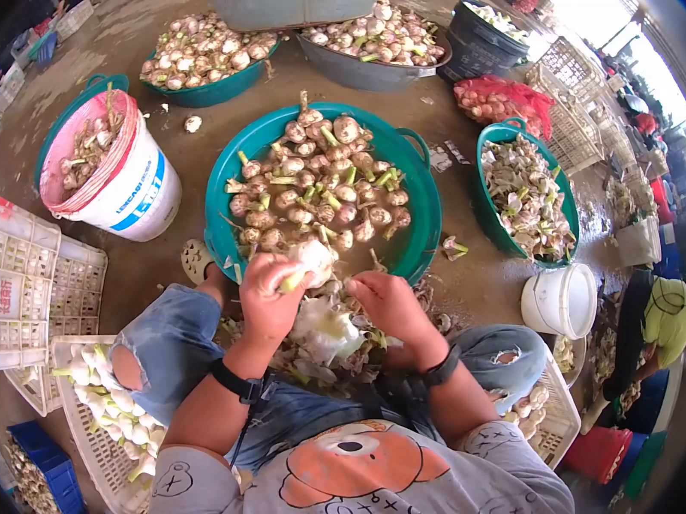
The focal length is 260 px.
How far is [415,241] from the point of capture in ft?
2.134

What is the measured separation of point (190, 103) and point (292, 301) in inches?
35.36

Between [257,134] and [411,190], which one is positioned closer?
[257,134]

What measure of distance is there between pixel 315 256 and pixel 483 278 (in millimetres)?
710

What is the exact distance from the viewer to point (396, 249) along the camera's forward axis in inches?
25.61

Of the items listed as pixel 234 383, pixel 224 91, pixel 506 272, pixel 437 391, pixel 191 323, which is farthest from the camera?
pixel 506 272

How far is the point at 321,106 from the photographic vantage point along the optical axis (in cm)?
62.5

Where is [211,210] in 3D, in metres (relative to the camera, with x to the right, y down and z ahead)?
(-0.293, -0.106, 0.533)

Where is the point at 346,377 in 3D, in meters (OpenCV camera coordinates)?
(0.009, 0.278, 0.562)

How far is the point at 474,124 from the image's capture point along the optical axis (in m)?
0.988

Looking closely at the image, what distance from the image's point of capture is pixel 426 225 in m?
0.637

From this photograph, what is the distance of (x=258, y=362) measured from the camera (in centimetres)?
28.2

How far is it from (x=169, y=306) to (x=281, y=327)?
0.726 ft

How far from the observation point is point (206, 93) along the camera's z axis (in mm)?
637

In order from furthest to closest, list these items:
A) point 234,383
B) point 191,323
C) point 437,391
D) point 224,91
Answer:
point 224,91 > point 191,323 > point 437,391 > point 234,383

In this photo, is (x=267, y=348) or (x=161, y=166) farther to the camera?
(x=161, y=166)

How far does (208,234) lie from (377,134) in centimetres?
51.1

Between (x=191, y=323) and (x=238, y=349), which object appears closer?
(x=238, y=349)

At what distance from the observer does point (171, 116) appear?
2.424 feet

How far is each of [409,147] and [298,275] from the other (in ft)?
1.712

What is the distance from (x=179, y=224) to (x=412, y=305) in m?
0.680

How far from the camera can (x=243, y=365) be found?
27.5 cm

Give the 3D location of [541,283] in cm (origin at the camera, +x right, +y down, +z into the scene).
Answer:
(71.5, 9.1, 74.7)
